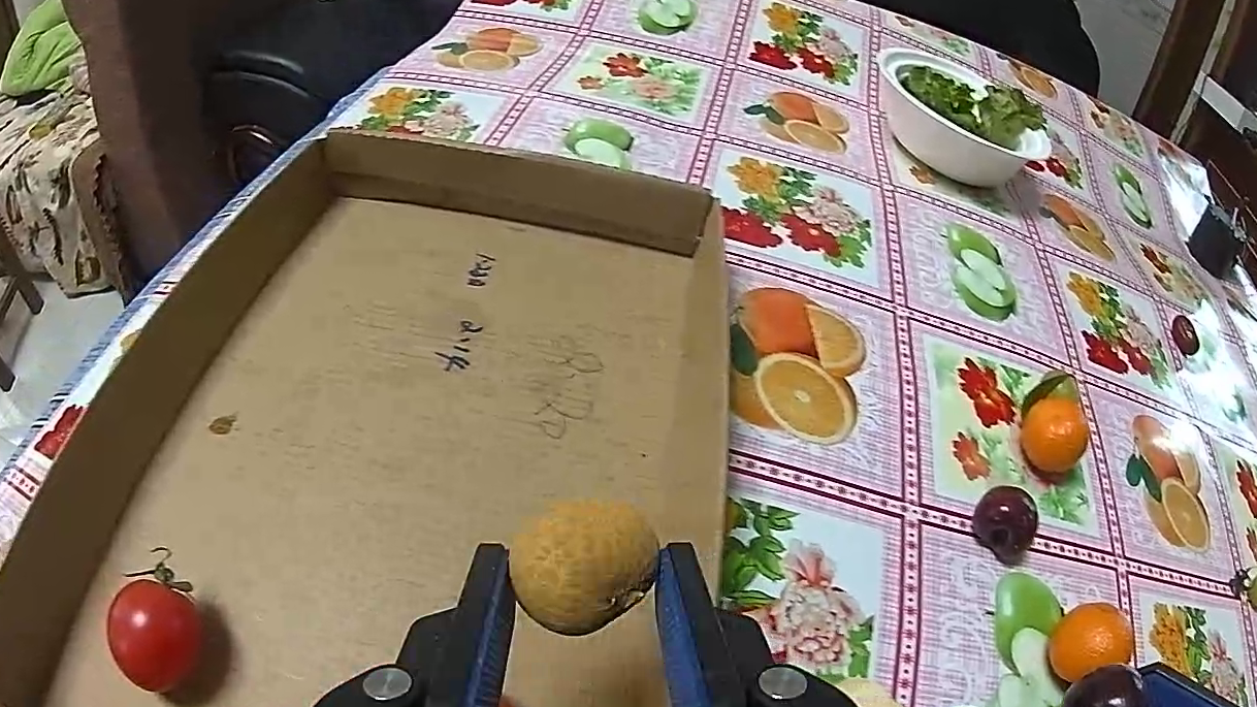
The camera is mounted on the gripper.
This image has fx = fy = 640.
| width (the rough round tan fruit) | 1.1 inches. |
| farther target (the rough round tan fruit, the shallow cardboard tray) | The shallow cardboard tray. |
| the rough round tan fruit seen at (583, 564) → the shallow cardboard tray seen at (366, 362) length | 6.4 inches. |
